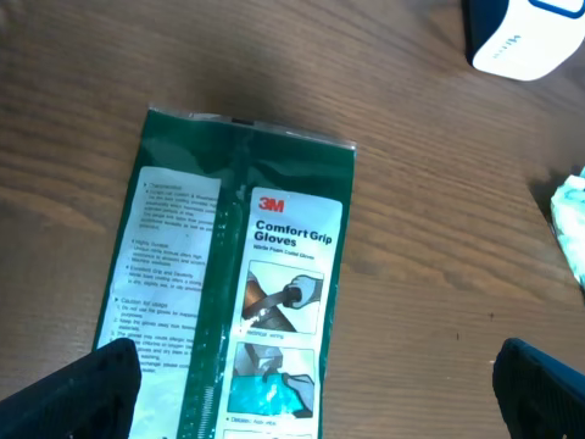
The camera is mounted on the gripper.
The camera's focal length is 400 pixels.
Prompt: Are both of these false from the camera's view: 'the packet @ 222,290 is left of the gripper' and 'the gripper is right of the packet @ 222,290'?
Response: No

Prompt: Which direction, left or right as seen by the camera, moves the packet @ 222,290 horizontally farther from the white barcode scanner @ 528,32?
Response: Left

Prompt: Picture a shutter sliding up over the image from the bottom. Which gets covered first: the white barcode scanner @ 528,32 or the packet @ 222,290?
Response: The packet

